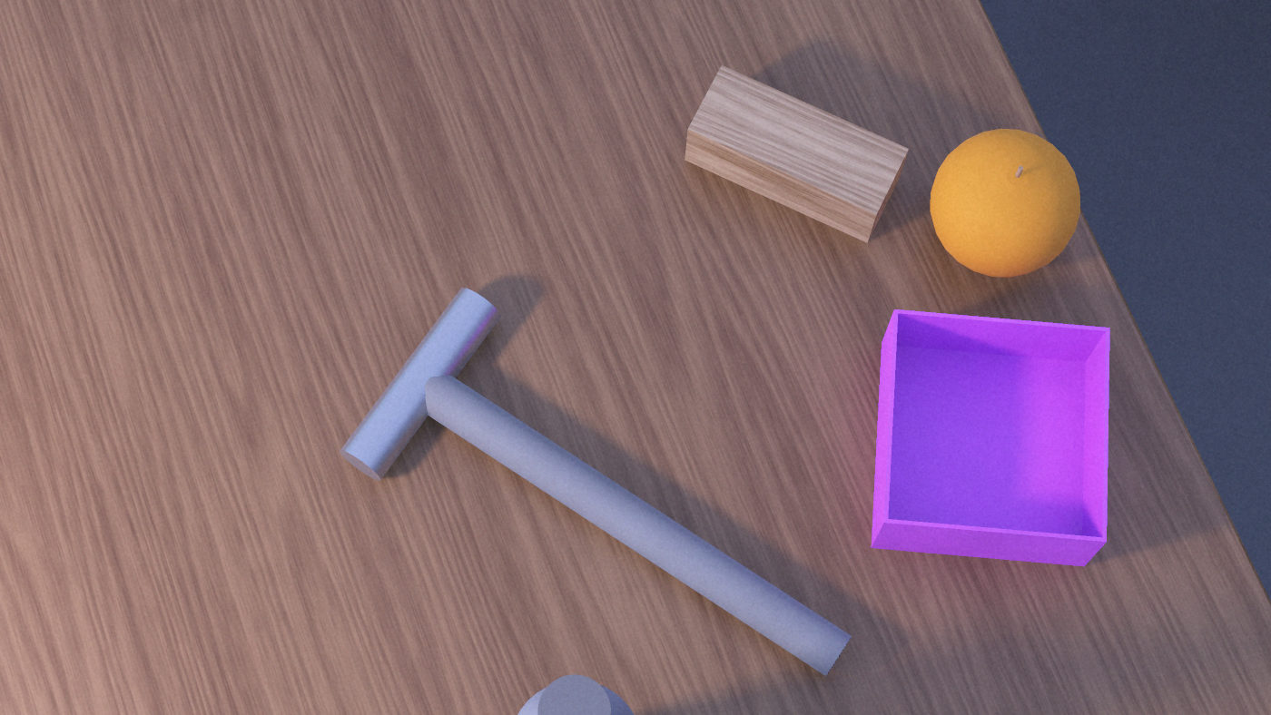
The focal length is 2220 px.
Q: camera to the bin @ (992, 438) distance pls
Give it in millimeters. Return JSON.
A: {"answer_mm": 1189}
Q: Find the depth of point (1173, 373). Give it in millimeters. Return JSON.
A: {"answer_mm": 2068}
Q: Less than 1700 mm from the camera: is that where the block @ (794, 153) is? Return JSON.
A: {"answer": true}
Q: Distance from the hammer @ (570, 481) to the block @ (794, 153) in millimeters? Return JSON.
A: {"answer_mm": 217}
